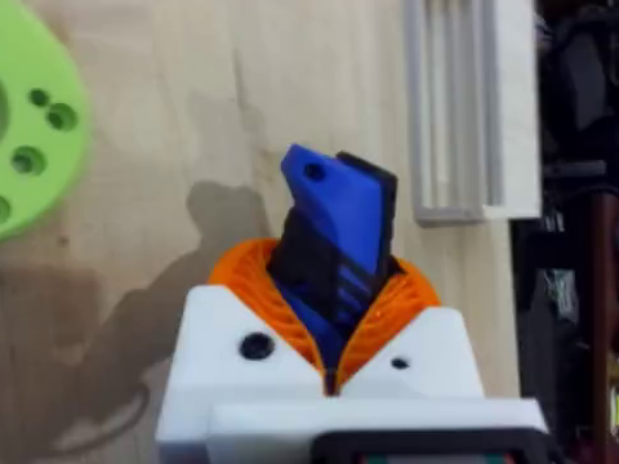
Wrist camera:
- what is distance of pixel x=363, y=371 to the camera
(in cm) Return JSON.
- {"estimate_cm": 14.4}
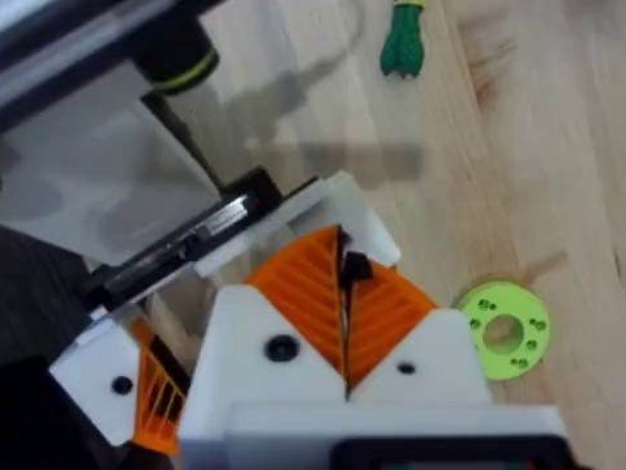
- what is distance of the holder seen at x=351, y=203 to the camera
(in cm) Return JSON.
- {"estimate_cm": 23.4}
